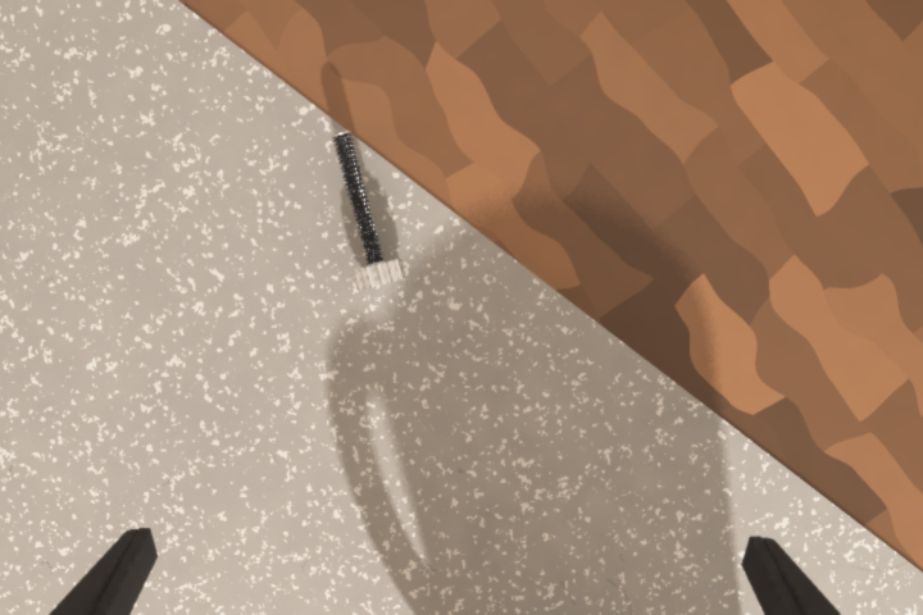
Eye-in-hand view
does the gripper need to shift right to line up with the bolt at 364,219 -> Nope.
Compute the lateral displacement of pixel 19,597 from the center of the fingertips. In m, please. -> Left by 0.136 metres.
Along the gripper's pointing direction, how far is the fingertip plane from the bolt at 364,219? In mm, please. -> 86 millimetres.
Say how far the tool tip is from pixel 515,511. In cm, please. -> 8.5 centimetres.
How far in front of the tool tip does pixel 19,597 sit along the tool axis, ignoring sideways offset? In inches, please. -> 2.1 inches.
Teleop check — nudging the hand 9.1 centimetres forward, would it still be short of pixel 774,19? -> Yep.
